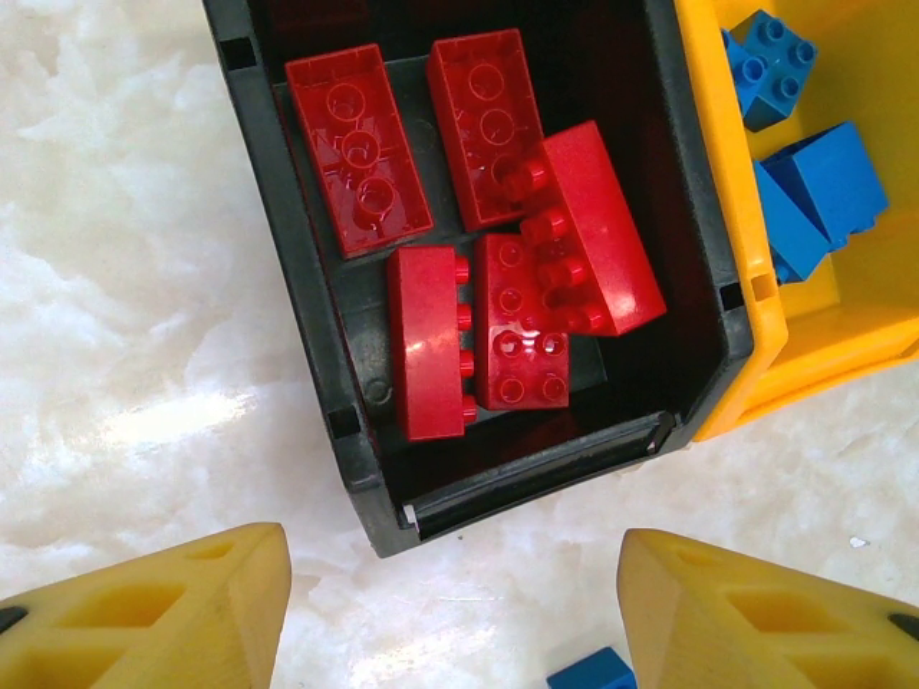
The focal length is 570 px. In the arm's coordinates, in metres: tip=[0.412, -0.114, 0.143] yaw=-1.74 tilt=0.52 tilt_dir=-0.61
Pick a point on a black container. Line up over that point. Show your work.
Black container: pixel (309, 361)
Going straight down, the gripper lands at: (375, 444)
Gap right in the image ≈ -0.024 m
Gap up in the image ≈ 0.031 m
Image right, in the arm's axes = (cos(yaw), sin(yaw)) = (cos(-1.74), sin(-1.74)) = (-0.168, -0.986)
Image up, in the arm's axes = (-sin(yaw), cos(yaw)) = (0.986, -0.168)
Move = gap right · image right + gap up · image up = -0.024 · (-0.168, -0.986) + 0.031 · (0.986, -0.168) = (0.035, 0.018) m
New position = tip + move = (0.412, -0.114) + (0.035, 0.018) = (0.447, -0.096) m
Distance to move = √(0.035² + 0.018²) = 0.039 m
Already lined up (within 0.02 m)? 0.039 ≥ 0.02, so no
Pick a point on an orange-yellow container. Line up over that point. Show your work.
Orange-yellow container: pixel (833, 352)
Going straight down, the gripper lands at: (375, 444)
Gap right in the image ≈ 0.164 m
Gap up in the image ≈ 0.036 m
Image right, in the arm's axes = (cos(yaw), sin(yaw)) = (cos(-1.74), sin(-1.74)) = (-0.168, -0.986)
Image up, in the arm's axes = (-sin(yaw), cos(yaw)) = (0.986, -0.168)
Move = gap right · image right + gap up · image up = 0.164 · (-0.168, -0.986) + 0.036 · (0.986, -0.168) = (0.008, -0.168) m
New position = tip + move = (0.412, -0.114) + (0.008, -0.168) = (0.420, -0.282) m
Distance to move = √(0.008² + (-0.168)²) = 0.168 m
Already lined up (within 0.02 m)? 0.168 ≥ 0.02, so no
